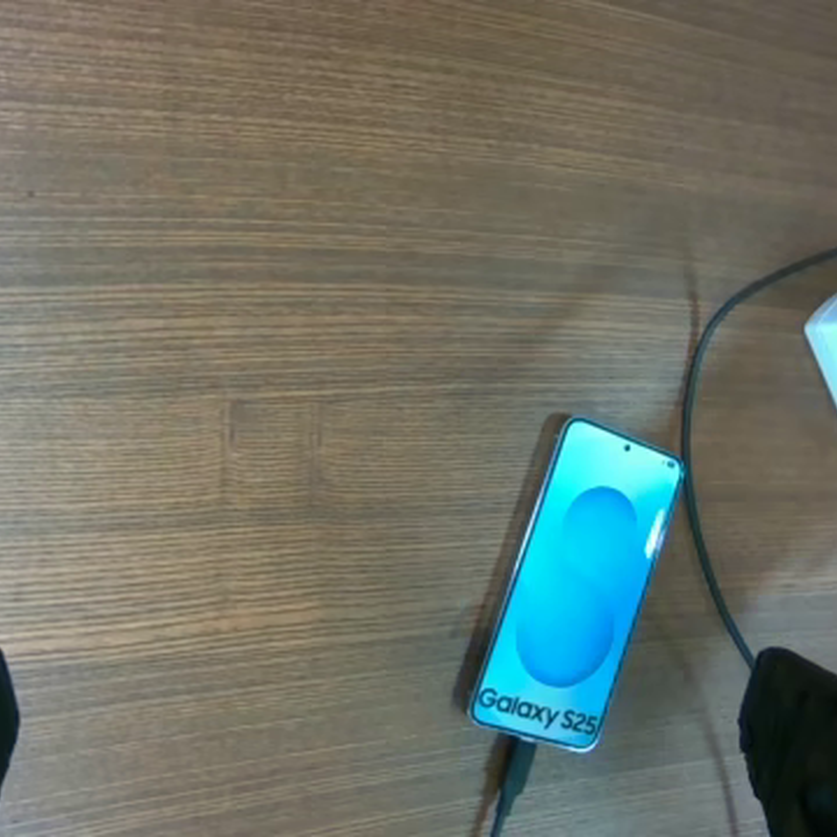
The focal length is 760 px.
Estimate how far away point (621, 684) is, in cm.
36.8
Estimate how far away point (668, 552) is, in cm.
37.4
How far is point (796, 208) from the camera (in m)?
0.392
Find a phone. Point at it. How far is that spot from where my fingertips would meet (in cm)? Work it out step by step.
Where the fingertips would meet: pixel (379, 688), depth ≈ 9.5 cm
Phone: pixel (605, 503), depth ≈ 35.0 cm
Forward = object depth - fingertip depth = 35.0 - 9.5 = 25.5 cm
Right of the fingertips ≈ 10.2 cm
Down from the fingertips ≈ 0.4 cm
Total distance = sqrt(forward^2 + right^2 + down^2) = sqrt(25.5^2 + 10.2^2 + 0.4^2) = 27.5 cm
